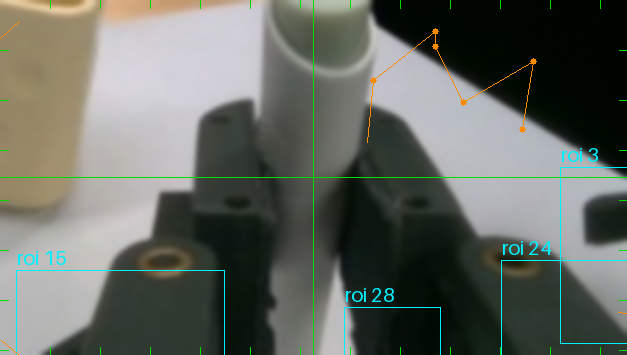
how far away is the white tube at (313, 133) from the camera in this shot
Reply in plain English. It's about 8.7 centimetres away.
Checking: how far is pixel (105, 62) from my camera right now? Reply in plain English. It's 42.7 centimetres away.
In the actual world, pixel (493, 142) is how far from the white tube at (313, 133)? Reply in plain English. Close to 44.4 centimetres.
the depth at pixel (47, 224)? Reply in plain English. Around 30.1 centimetres.
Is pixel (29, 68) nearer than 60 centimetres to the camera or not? Yes.
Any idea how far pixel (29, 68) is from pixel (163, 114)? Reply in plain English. About 15.7 centimetres apart.
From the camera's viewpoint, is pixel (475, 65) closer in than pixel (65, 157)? No.
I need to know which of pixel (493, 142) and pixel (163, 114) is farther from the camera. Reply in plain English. My answer is pixel (493, 142).
